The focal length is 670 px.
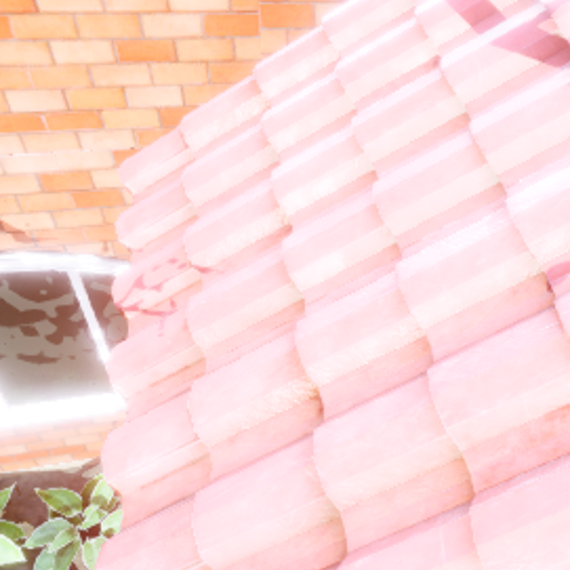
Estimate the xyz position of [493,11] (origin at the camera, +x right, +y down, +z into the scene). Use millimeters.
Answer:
(776, -1016, 2374)

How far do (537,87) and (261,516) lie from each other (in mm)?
1514

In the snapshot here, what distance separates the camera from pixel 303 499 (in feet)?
6.09

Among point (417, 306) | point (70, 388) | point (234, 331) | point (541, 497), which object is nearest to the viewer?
point (541, 497)

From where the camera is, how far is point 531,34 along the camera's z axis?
2.12m

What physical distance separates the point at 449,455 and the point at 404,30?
1.67 meters

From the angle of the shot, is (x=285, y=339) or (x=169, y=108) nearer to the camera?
(x=285, y=339)

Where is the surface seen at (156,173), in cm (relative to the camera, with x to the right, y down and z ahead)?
(-56, -52, 331)

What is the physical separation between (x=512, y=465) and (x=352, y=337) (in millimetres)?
626

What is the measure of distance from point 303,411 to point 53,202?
2.23 meters

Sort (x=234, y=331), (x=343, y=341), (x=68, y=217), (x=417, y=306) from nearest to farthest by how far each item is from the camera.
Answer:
(x=417, y=306) < (x=343, y=341) < (x=234, y=331) < (x=68, y=217)

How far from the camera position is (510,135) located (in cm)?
195

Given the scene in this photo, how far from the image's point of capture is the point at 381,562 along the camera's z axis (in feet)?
5.23

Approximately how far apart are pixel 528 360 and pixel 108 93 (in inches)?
96.9

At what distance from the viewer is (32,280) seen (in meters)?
4.24

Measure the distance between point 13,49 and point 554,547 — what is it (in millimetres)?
2896

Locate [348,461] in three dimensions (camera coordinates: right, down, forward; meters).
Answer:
(0.18, 0.46, 1.78)

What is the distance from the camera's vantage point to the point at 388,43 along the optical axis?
257 centimetres

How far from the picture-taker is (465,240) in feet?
6.16

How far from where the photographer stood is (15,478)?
5.83 m

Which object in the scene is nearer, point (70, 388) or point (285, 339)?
point (285, 339)

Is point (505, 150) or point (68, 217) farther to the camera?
point (68, 217)

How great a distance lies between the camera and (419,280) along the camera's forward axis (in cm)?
190
